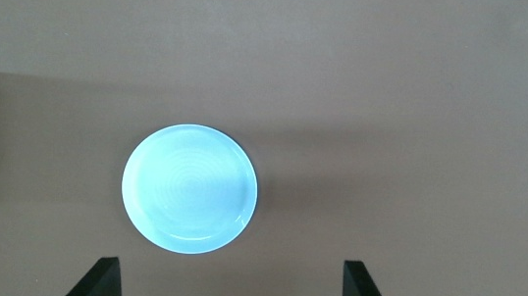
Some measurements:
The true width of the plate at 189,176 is 18.8 centimeters.
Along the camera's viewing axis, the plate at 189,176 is 53.7 centimeters out.
